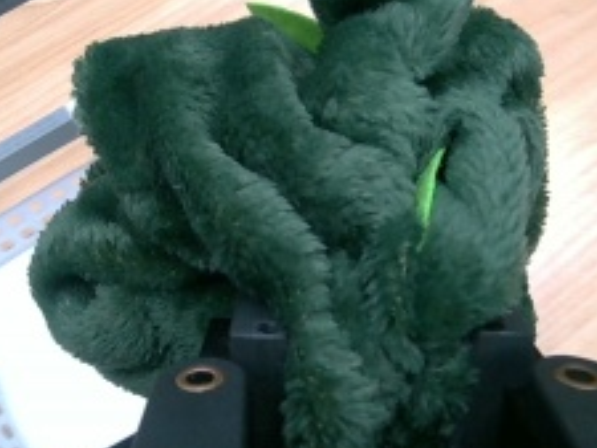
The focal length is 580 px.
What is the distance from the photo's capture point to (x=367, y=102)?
0.243 ft

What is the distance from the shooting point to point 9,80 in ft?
1.324

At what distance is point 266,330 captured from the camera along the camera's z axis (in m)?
0.079

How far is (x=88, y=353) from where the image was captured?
0.320 feet

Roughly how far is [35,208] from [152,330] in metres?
0.260

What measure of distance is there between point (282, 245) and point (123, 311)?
0.115ft

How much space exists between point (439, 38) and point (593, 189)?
31.3cm

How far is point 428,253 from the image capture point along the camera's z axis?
0.078m

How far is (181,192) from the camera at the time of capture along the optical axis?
0.084 meters

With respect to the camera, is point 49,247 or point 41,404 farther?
point 41,404

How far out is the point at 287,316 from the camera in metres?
0.078

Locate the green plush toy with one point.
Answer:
(317, 226)

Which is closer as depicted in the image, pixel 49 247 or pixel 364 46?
pixel 364 46

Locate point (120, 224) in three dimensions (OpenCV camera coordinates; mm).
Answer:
(-29, 0, 95)

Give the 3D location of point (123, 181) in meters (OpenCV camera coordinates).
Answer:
(-0.028, -0.007, 0.092)

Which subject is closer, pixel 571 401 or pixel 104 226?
pixel 571 401

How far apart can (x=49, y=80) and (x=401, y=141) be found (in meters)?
0.387

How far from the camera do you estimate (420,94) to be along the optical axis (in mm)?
76
